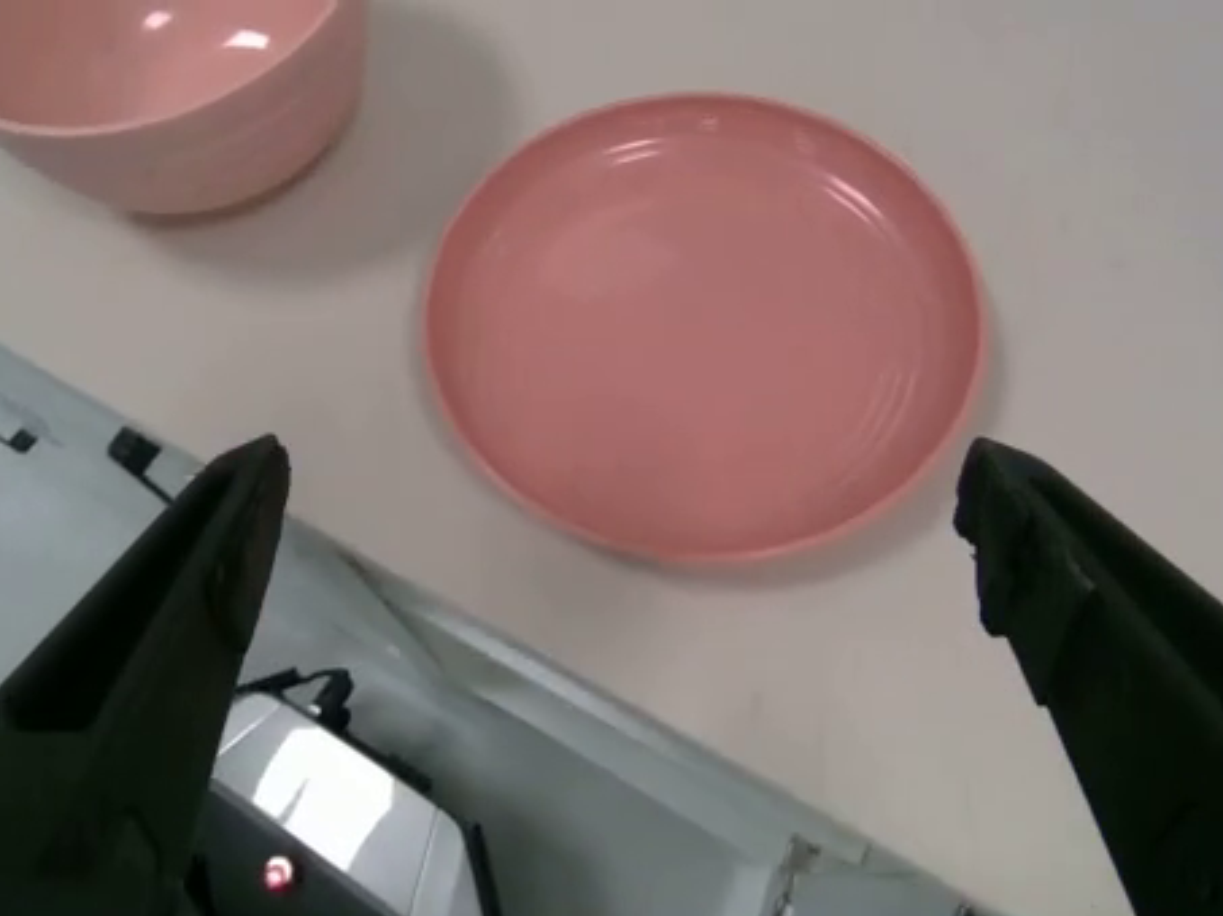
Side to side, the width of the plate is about 17.1 centimetres.
